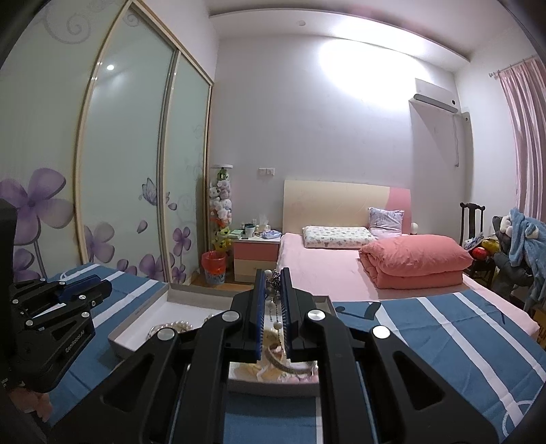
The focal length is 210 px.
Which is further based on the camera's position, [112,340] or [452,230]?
[452,230]

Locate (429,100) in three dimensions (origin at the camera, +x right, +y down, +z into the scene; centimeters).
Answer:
(194.3, -150.6, 172.9)

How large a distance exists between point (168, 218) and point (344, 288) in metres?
1.38

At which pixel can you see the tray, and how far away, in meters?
(143, 328), 0.270 meters

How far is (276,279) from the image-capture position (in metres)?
0.13

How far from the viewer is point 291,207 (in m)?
2.14

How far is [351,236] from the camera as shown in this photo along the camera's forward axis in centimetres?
177.6

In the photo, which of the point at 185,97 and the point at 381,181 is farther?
the point at 381,181

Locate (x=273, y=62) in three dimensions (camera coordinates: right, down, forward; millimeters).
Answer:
(11, -1903, 1997)

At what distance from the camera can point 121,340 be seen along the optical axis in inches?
8.39

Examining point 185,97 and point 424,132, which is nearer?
point 185,97

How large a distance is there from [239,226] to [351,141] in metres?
1.54

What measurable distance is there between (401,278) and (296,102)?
6.555 feet

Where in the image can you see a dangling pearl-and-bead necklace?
[277,326]

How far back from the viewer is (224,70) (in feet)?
6.76

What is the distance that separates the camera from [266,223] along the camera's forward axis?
2.13 m

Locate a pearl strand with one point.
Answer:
[177,324]

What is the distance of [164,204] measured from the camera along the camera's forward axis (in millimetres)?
1466

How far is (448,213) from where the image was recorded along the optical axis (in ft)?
6.57

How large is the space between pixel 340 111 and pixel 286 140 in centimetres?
71.3
